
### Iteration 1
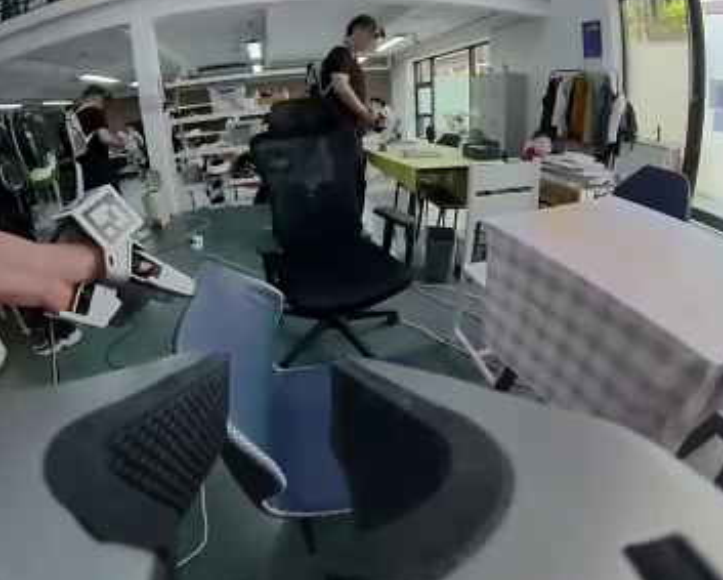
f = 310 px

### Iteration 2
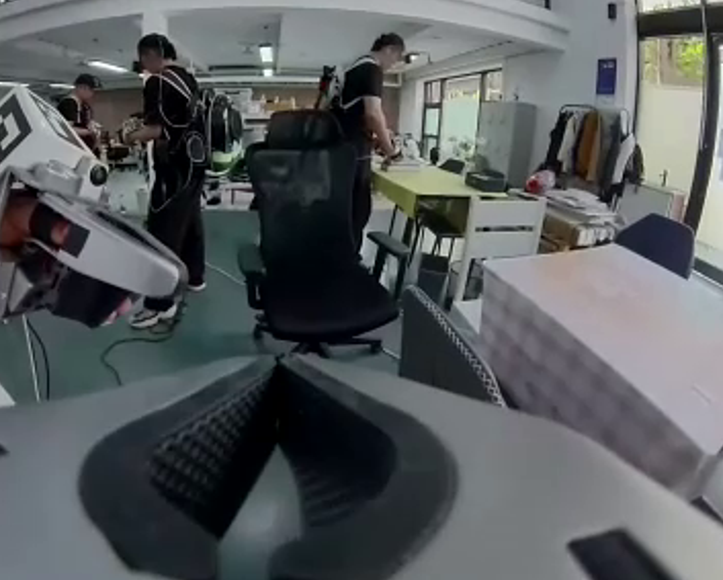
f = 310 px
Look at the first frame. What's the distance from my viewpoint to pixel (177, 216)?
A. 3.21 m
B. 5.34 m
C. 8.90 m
A
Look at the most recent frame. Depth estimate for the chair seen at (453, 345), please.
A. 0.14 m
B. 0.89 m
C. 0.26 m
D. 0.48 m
D
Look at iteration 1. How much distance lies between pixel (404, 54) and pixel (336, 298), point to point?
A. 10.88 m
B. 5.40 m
B
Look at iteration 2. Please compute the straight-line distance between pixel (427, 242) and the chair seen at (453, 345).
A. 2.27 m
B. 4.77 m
A
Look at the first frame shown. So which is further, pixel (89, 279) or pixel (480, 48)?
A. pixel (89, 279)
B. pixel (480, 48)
B
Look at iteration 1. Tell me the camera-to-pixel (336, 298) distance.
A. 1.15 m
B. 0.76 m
A
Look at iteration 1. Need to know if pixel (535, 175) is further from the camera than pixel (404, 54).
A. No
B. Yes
A
